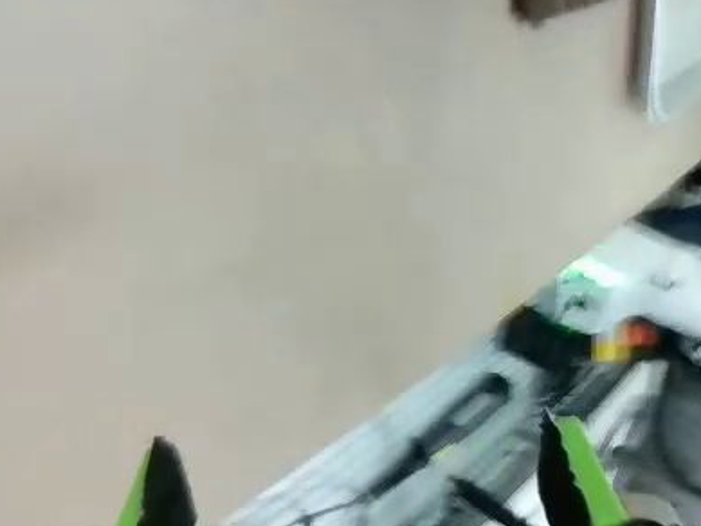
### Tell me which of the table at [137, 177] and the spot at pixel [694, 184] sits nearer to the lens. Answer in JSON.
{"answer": "table at [137, 177]"}

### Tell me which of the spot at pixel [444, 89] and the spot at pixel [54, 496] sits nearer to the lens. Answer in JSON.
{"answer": "spot at pixel [54, 496]"}

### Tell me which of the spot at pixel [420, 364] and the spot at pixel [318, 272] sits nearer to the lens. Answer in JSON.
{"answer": "spot at pixel [318, 272]"}

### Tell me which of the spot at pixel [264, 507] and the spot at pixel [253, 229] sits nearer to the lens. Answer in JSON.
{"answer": "spot at pixel [253, 229]"}

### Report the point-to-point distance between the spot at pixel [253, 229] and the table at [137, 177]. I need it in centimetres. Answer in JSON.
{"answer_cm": 7.5}

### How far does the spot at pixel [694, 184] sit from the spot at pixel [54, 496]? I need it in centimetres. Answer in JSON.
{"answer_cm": 214.4}

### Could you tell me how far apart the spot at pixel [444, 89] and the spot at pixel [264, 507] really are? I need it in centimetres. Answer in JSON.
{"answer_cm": 48.3}

